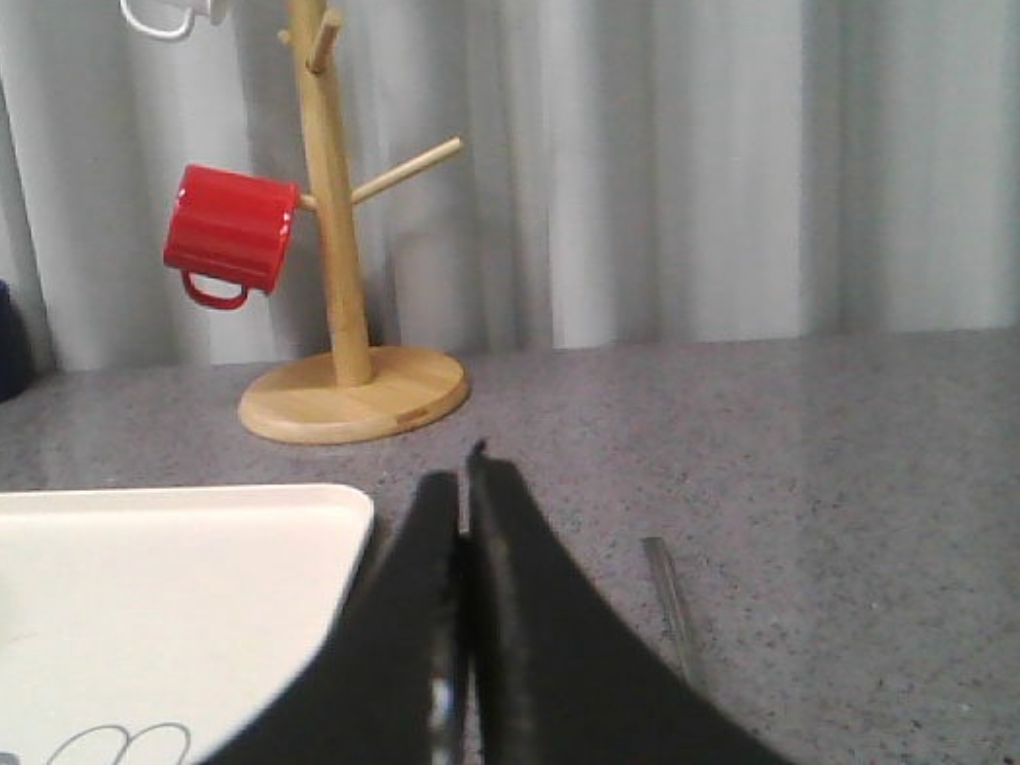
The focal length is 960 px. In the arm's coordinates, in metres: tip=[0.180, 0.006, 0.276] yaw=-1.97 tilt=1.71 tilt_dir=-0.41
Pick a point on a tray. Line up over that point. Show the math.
Tray: pixel (119, 627)
Spot straight below the gripper: below the image
Gap right in the image ≈ -0.160 m
Gap up in the image ≈ 0.250 m
Image right, in the arm's axes = (cos(yaw), sin(yaw)) = (cos(-1.97), sin(-1.97)) = (-0.389, -0.921)
Image up, in the arm's axes = (-sin(yaw), cos(yaw)) = (0.921, -0.389)
Move = gap right · image right + gap up · image up = -0.160 · (-0.389, -0.921) + 0.250 · (0.921, -0.389) = (0.292, 0.050) m
New position = tip + move = (0.180, 0.006) + (0.292, 0.050) = (0.472, 0.056) m
Distance to move = √(0.292² + 0.050²) = 0.296 m
Lined up already (within 0.02 m)? 0.296 ≥ 0.02, so no
